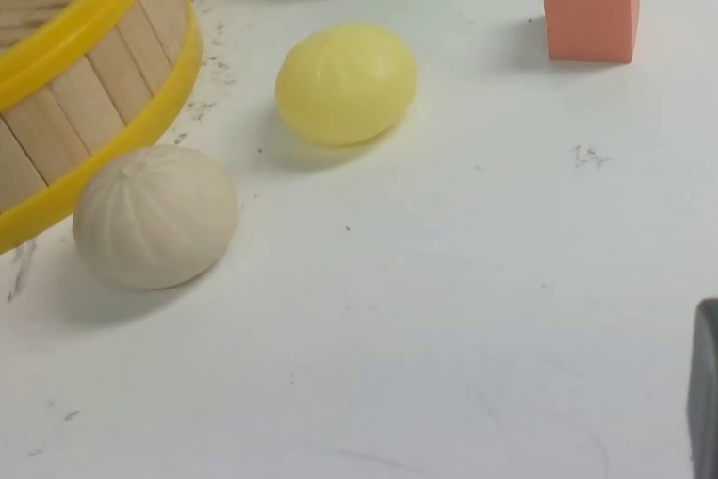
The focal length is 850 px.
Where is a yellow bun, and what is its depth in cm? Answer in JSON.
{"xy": [349, 72], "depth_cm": 30.5}
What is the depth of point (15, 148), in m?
0.299
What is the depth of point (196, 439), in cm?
24.6
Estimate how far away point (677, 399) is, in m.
0.231
